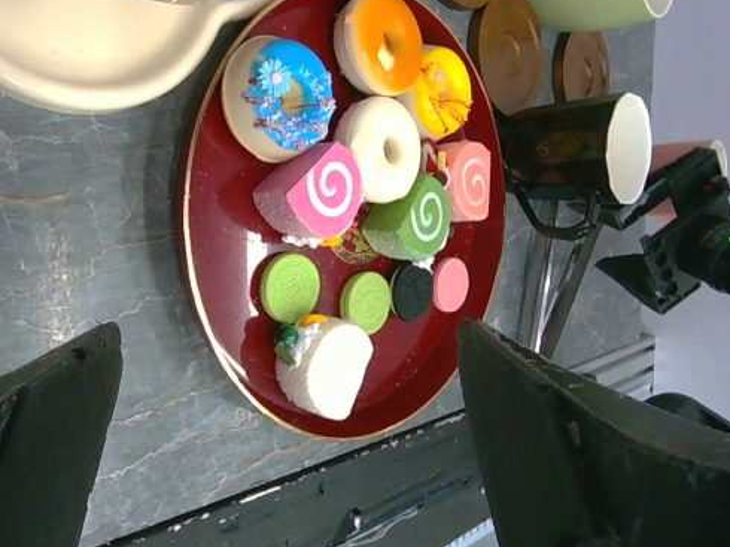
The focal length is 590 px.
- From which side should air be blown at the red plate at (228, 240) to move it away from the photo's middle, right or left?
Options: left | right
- right
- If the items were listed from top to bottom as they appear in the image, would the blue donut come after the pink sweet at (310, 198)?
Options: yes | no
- no
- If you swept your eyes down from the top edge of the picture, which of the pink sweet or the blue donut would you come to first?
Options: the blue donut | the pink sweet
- the blue donut
